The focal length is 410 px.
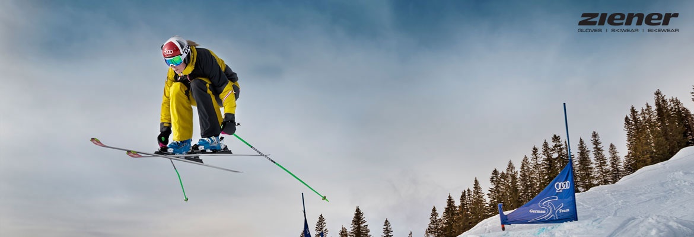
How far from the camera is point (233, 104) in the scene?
5.97m

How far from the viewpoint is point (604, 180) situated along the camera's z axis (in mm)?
62281

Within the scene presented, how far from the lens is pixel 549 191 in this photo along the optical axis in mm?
14766

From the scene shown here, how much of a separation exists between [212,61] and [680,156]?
44255 millimetres

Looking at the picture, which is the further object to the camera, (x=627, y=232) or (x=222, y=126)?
(x=627, y=232)

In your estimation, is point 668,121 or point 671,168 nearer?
point 671,168

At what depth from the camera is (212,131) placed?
603 cm

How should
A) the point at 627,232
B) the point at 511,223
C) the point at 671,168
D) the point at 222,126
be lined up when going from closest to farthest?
the point at 222,126, the point at 627,232, the point at 511,223, the point at 671,168

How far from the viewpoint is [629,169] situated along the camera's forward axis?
62.2 meters

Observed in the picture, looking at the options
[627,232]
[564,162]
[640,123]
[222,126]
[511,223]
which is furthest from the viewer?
[640,123]

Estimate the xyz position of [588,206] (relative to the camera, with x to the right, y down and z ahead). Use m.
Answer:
(14.10, 5.14, 24.00)

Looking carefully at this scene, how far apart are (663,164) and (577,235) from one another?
29.8 meters

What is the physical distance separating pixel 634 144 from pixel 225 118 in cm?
6850

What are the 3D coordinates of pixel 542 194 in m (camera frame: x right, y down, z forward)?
(7.10, 2.75, 14.95)

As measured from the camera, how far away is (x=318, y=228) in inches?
2281

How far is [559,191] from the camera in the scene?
14477mm

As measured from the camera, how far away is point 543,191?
15.0m

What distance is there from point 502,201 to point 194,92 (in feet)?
195

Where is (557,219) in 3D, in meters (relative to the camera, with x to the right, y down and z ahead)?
(7.38, 3.55, 14.43)

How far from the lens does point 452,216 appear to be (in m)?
60.3

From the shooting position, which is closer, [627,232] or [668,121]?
[627,232]

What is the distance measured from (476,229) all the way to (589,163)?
4215 centimetres

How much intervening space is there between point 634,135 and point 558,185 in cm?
6022
